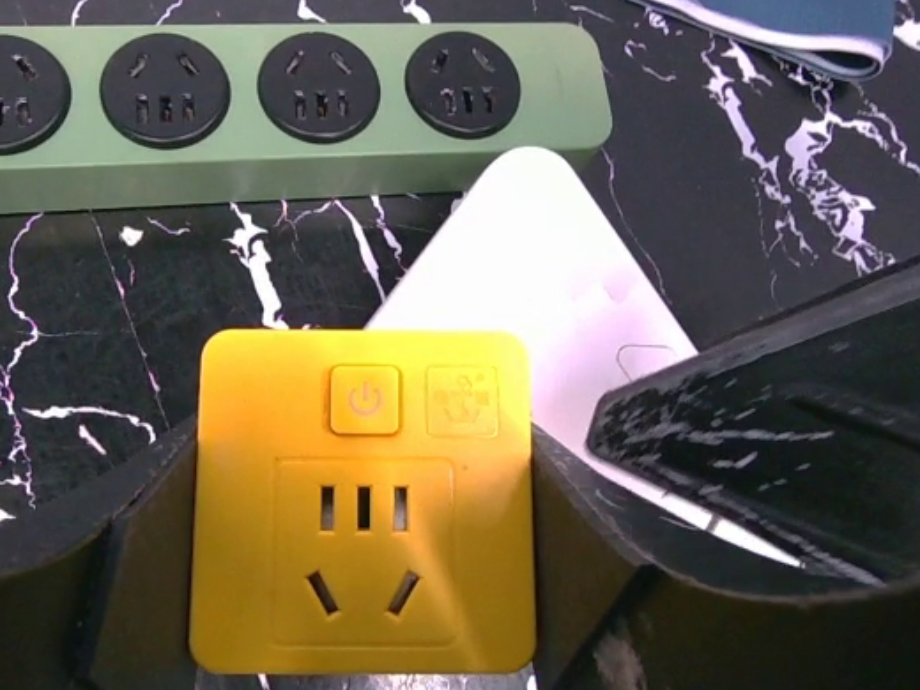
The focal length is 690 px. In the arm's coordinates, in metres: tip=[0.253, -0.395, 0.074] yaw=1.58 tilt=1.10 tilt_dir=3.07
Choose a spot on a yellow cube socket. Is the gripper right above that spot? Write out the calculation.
Yellow cube socket: at (363, 538)
Where the gripper would land: (370, 439)
Gap right in the picture ≈ -0.005 m
Gap up in the picture ≈ -0.019 m
Picture right, in the arm's axes = (cos(yaw), sin(yaw)) = (cos(1.58), sin(1.58)) = (-0.009, 1.000)
Picture up, in the arm's axes = (-sin(yaw), cos(yaw)) = (-1.000, -0.009)
Move = gap right × picture right + gap up × picture up = -0.005 × (-0.009, 1.000) + (-0.019) × (-1.000, -0.009) = (0.019, -0.005) m
Target = tip + move = (0.253, -0.395) + (0.019, -0.005) = (0.272, -0.400) m
Distance to move = √(0.019² + (-0.005)²) = 0.01965 m
Lined up (within 0.02 m)? 0.01965 < 0.02, so yes
